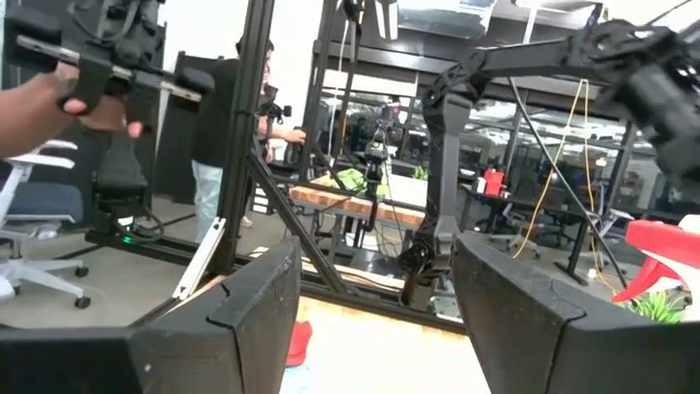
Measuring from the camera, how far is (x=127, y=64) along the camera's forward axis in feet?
1.201

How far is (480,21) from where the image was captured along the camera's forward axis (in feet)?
11.507

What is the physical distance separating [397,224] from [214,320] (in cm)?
154.4

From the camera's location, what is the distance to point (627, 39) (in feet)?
1.220

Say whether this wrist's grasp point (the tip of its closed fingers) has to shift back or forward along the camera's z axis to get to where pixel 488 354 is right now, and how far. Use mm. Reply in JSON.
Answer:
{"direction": "back", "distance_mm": 26}

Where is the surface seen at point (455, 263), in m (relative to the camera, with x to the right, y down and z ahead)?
(0.030, 0.019, 0.100)

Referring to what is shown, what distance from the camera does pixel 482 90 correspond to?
573 mm

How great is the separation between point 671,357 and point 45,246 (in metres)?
2.908

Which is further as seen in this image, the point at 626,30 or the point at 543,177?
the point at 543,177

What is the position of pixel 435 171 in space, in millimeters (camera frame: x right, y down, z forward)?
(148, -42, 596)

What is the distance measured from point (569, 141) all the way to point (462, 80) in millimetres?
4261

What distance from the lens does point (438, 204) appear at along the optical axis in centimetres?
58.9

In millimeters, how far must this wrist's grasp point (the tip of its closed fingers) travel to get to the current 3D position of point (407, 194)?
1654

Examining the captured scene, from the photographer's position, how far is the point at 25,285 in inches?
71.69

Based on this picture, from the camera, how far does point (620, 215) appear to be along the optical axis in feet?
13.189

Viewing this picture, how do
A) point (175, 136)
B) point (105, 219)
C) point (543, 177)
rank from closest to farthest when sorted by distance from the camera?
point (105, 219), point (175, 136), point (543, 177)

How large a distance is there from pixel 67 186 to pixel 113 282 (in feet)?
1.925

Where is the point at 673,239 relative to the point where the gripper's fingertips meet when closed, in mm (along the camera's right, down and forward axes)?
(158, 4, 72)

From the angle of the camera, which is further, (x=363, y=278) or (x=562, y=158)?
(x=562, y=158)

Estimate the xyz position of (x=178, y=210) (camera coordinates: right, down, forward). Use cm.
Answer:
(-162.2, 13.9, 340.8)

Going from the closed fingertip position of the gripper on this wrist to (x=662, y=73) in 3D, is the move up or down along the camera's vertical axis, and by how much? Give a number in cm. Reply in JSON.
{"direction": "up", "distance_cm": 14.2}

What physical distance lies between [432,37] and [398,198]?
2847 mm

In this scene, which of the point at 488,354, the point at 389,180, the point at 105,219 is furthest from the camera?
the point at 389,180

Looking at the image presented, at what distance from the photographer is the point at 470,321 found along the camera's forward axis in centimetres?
9.1

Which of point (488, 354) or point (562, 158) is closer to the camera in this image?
point (488, 354)

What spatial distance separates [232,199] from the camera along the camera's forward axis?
24.69 inches

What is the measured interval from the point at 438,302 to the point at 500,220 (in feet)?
12.423
